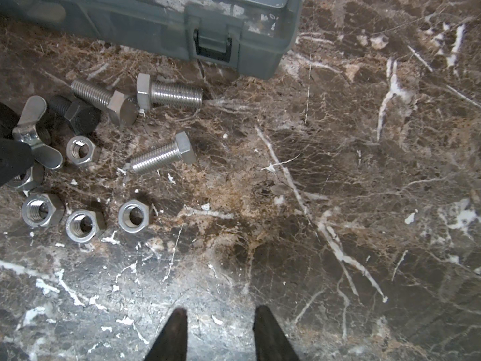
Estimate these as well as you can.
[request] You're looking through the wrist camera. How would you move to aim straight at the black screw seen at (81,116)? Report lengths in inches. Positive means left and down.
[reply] [+4.2, -2.5]
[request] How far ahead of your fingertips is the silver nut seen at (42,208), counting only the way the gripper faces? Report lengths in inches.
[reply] 3.6
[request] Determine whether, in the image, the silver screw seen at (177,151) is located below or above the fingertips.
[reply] above
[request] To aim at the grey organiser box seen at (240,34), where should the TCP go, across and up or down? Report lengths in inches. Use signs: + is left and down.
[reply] [-0.4, -4.4]
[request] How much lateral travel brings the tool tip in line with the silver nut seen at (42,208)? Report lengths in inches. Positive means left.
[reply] +5.8
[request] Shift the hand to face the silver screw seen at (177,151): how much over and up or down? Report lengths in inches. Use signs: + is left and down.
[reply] [+1.4, -1.6]
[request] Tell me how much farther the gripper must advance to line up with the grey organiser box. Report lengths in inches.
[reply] 4.3
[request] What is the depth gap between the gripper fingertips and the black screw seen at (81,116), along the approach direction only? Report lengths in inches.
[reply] 4.4
